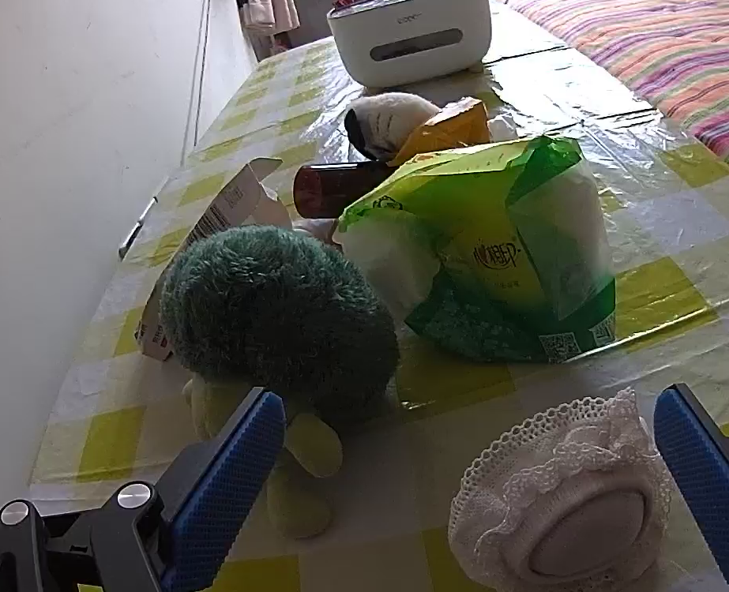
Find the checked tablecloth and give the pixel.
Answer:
(686, 291)

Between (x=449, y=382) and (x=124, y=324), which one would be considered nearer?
(x=449, y=382)

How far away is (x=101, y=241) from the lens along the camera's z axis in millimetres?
729

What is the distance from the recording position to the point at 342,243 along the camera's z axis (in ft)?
0.841

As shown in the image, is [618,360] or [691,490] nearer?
[691,490]

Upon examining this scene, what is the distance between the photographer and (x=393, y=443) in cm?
22.3

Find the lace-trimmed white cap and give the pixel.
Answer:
(564, 524)

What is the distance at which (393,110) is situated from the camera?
1.052 ft

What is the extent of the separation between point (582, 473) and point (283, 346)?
0.108m

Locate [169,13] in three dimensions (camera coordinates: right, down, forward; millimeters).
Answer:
(-535, -687, 1019)

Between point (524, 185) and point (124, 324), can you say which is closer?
point (524, 185)

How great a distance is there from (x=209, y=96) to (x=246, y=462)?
1321 millimetres

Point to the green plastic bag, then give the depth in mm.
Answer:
(505,252), 212 mm

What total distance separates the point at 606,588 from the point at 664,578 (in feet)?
0.076

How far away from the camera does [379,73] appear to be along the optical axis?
0.562 m

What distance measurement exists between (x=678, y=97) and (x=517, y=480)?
0.462m

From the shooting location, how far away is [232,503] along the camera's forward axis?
93mm

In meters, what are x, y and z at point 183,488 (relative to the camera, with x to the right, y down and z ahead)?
(-0.036, 0.037, 0.084)

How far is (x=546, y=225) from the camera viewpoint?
192 mm

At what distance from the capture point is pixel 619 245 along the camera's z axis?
10.42 inches

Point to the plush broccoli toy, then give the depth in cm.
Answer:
(279,323), 17.1 cm
